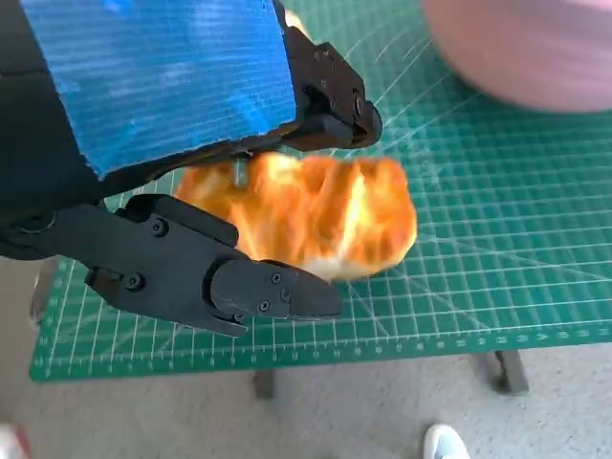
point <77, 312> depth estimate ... 18.4 cm
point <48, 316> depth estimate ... 18.3 cm
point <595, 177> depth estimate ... 21.8 cm
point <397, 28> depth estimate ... 28.6 cm
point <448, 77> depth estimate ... 26.0 cm
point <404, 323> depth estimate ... 17.9 cm
